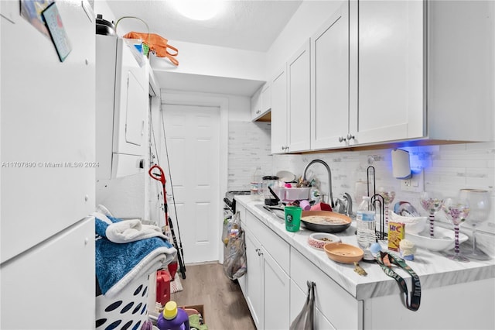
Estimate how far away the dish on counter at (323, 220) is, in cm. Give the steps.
Opposite edges: (301, 220), (350, 224)
Physical size: about 27.8 cm
Size in pixels = sqrt((350 - 301)^2 + (224 - 220)^2) = 49 px
Focal length: about 230 px
Depth = focal length * physical size / size in pixels = 230 * 27.8 / 49 = 130.5 cm
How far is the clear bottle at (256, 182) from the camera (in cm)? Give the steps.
Opposite edges: (256, 167), (255, 199)
Physical size: about 33.3 cm
Size in pixels = sqrt((256 - 255)^2 + (199 - 167)^2) = 32 px
Depth = focal length * physical size / size in pixels = 230 * 33.3 / 32 = 239.3 cm
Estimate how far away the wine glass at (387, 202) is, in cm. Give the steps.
Opposite edges: (394, 191), (385, 227)
Physical size: about 19.4 cm
Size in pixels = sqrt((394 - 385)^2 + (227 - 191)^2) = 37 px
Depth = focal length * physical size / size in pixels = 230 * 19.4 / 37 = 120.6 cm
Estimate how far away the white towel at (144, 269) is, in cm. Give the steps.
Opposite edges: (103, 294), (174, 248)
Physical size: about 31.6 cm
Size in pixels = sqrt((174 - 103)^2 + (294 - 248)^2) = 85 px
Depth = focal length * physical size / size in pixels = 230 * 31.6 / 85 = 85.5 cm
